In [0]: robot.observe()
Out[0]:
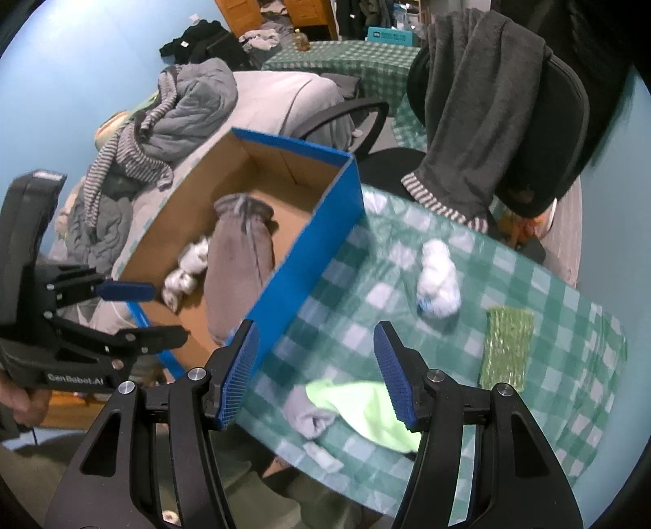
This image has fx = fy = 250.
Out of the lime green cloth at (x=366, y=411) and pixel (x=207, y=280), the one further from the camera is pixel (x=207, y=280).
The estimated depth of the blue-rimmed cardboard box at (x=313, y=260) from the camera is 28.6 centimeters.
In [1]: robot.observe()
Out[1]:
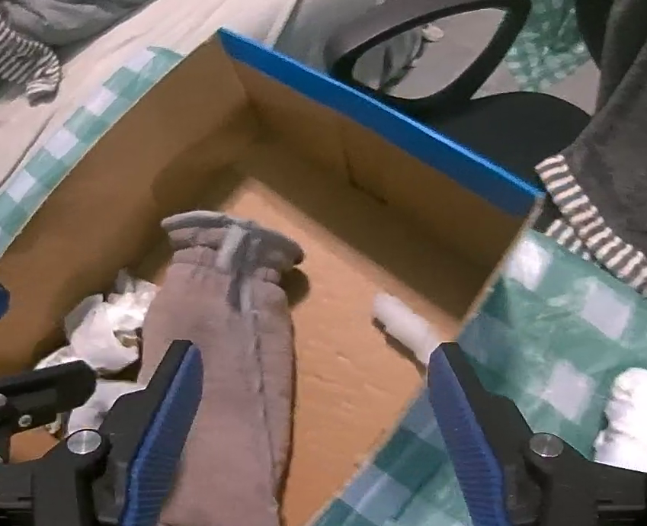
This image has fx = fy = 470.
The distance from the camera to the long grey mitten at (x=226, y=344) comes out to 26.8 centimeters.
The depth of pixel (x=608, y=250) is 48.2 centimeters.
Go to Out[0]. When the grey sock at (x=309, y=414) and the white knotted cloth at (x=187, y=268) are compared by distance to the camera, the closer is the grey sock.
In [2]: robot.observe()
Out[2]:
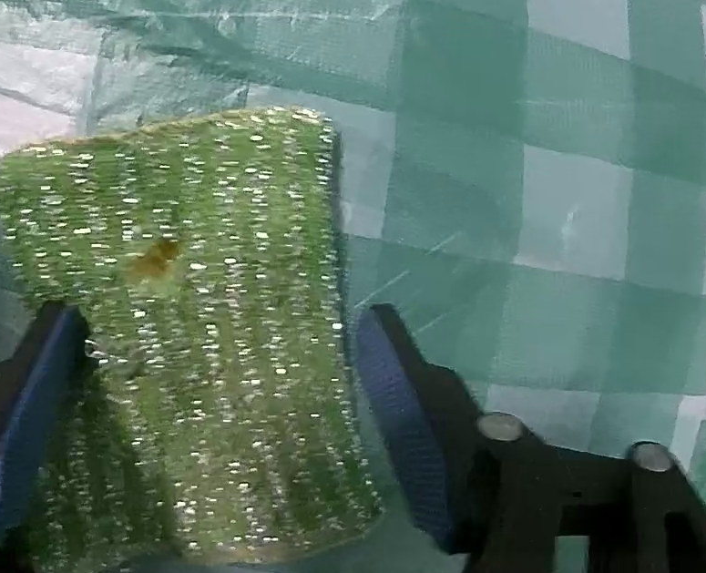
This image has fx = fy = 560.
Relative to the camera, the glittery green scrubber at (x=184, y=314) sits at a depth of 11.8 centimeters.
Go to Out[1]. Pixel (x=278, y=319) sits 28.1 centimeters from the camera.
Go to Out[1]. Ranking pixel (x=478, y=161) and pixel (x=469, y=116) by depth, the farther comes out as pixel (x=469, y=116).
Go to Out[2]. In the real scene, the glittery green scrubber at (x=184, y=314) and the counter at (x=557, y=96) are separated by 10.8 centimeters, point to point.
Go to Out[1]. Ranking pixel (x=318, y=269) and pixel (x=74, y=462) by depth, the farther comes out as pixel (x=318, y=269).
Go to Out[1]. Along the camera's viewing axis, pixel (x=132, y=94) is 41.9 centimeters out.
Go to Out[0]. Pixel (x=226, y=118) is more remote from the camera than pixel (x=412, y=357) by 91.3 centimeters.
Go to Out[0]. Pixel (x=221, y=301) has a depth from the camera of 31.9 centimeters.
